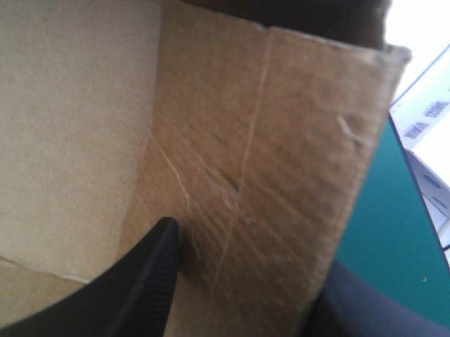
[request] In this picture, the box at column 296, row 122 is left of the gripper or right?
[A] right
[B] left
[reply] [A] right
